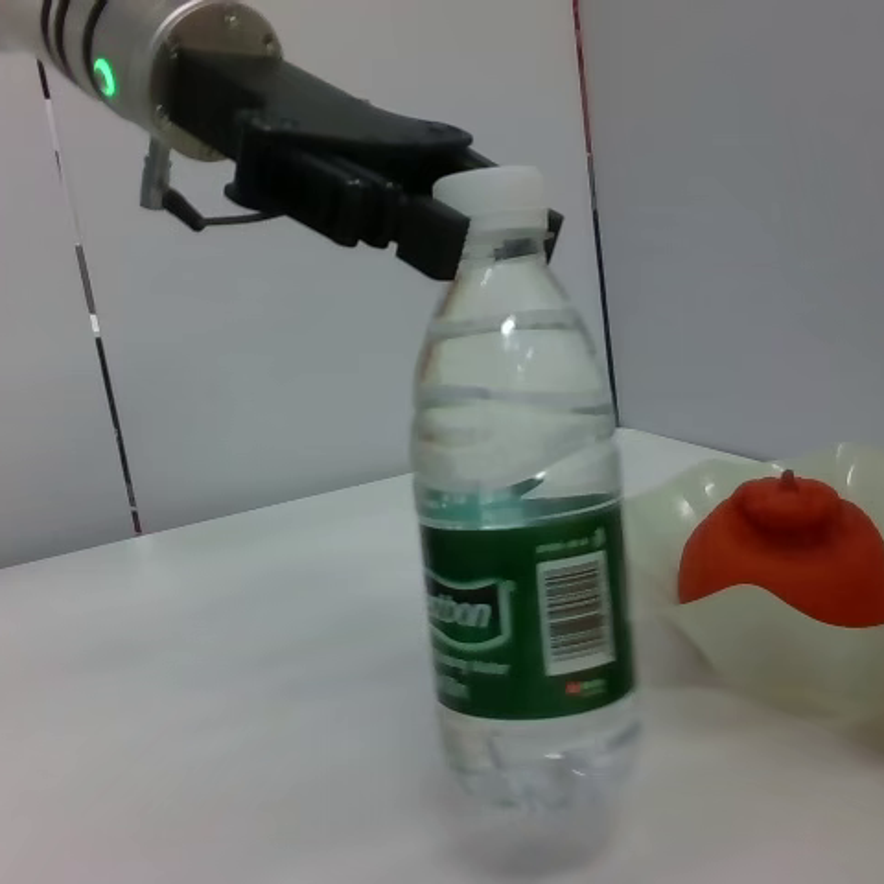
- the bottle max extent: 7.8 inches
- lens-to-bottle distance: 12.9 inches
- gripper opening for the bottle: 2.5 inches
